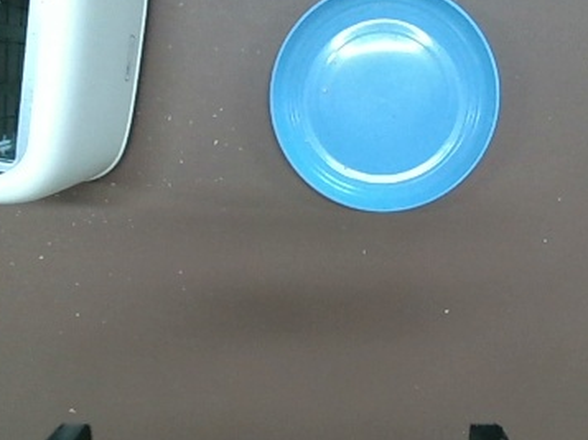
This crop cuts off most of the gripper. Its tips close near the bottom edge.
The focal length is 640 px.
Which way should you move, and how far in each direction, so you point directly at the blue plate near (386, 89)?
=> 6.5 cm to the right, 12.1 cm up.
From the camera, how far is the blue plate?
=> 56.7 cm.
